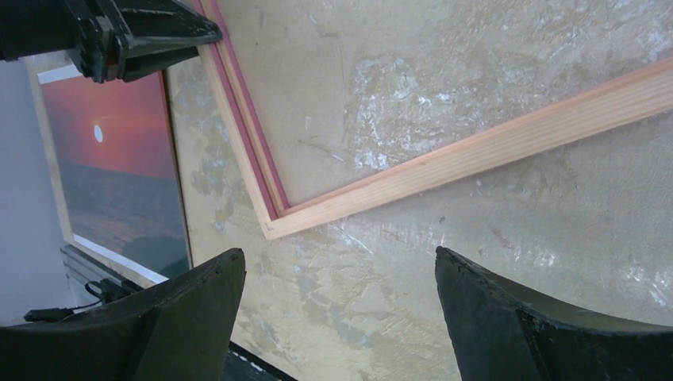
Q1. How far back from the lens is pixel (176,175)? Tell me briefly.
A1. Roughly 0.388 m from the viewpoint.

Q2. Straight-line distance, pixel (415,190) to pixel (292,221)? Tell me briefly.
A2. 0.112 m or so.

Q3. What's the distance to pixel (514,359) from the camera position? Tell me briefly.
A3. It's about 0.079 m away.

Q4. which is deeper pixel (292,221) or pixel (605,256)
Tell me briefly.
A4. Looks like pixel (292,221).

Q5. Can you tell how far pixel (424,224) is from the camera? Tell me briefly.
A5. Estimated at 0.227 m.

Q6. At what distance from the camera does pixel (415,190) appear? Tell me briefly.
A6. It's about 0.223 m away.

